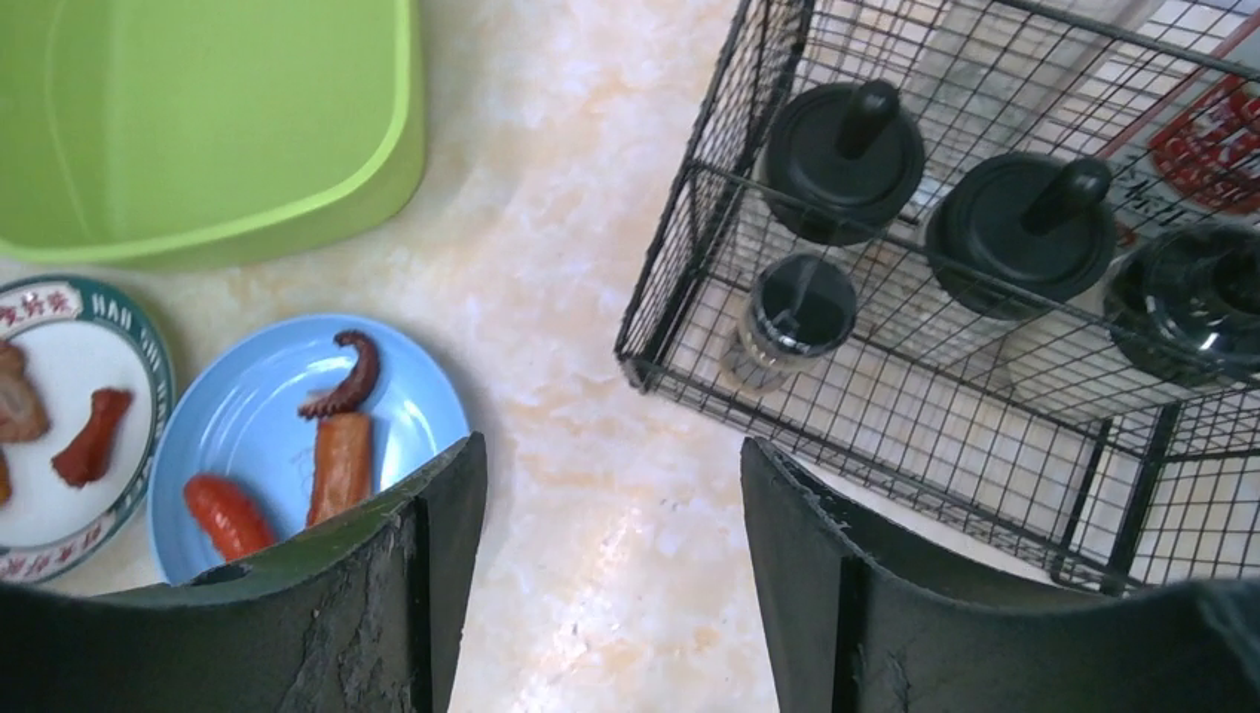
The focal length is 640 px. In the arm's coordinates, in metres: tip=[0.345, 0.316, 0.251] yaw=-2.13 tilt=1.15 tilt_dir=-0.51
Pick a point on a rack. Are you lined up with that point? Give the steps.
Rack: pixel (1152, 464)
Spot straight below the gripper: (661, 508)
Gap right in the image: about 0.245 m
Gap up in the image: about 0.018 m
Image right, in the arm's axes = (cos(yaw), sin(yaw)) = (cos(-2.13), sin(-2.13)) = (-0.531, -0.848)
Image up, in the arm's axes = (-sin(yaw), cos(yaw)) = (0.848, -0.531)
Move = gap right * image right + gap up * image up = 0.245 * (-0.531, -0.848) + 0.018 * (0.848, -0.531) = (-0.115, -0.217) m
New position = tip + move = (0.345, 0.316) + (-0.115, -0.217) = (0.230, 0.099) m
Length of the move = sqrt((-0.115)^2 + (-0.217)^2) = 0.246 m
Lined up (within 0.02 m)? 0.246 >= 0.02, so no
